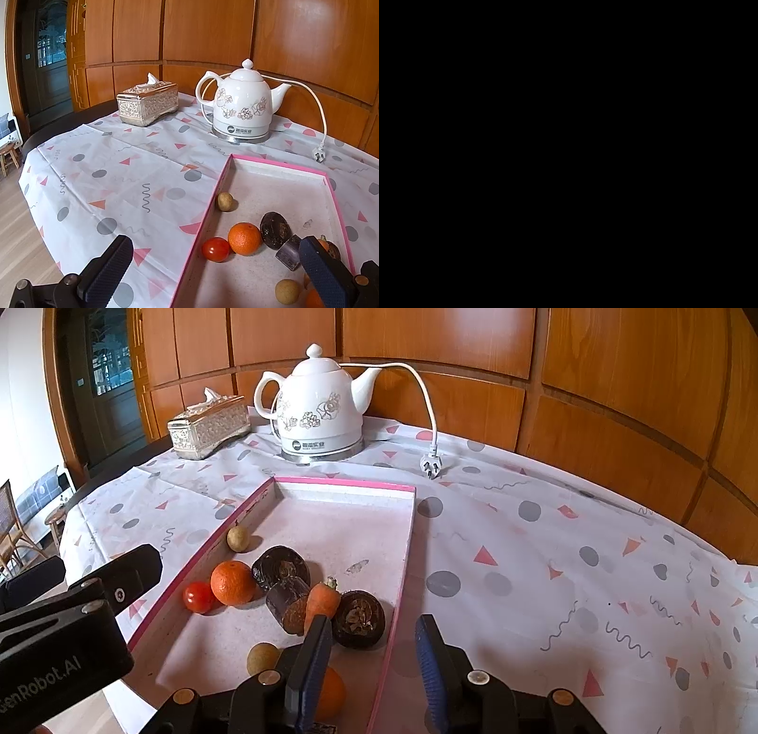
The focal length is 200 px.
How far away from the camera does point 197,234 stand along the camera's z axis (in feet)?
0.652

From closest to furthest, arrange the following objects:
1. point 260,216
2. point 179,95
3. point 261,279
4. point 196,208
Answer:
point 261,279, point 260,216, point 196,208, point 179,95

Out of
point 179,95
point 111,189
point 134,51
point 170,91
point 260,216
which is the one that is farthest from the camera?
point 134,51

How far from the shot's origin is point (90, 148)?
0.447 metres

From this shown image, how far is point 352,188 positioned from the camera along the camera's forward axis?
0.952 ft

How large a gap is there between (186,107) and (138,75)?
0.354m

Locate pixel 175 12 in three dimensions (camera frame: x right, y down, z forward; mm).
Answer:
(-69, -526, 604)

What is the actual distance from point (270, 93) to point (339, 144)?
0.233 metres

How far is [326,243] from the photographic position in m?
0.169

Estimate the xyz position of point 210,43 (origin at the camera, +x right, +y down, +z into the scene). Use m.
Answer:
(0.057, -0.366, 0.586)

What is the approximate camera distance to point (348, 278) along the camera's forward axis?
5.0cm

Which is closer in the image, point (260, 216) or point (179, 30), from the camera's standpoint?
point (260, 216)

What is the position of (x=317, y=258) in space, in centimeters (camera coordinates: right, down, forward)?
(6.1, 4.9, 7.1)

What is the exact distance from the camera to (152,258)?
0.666 feet

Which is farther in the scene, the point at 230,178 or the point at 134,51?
the point at 134,51

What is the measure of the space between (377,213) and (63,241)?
0.538 metres

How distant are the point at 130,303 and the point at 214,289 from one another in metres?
0.090

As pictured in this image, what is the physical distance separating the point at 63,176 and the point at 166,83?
40.6 centimetres

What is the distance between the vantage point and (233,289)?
165 mm

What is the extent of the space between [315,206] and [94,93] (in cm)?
131.2

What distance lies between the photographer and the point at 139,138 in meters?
0.485

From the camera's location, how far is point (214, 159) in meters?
0.384

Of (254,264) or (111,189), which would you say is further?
(111,189)
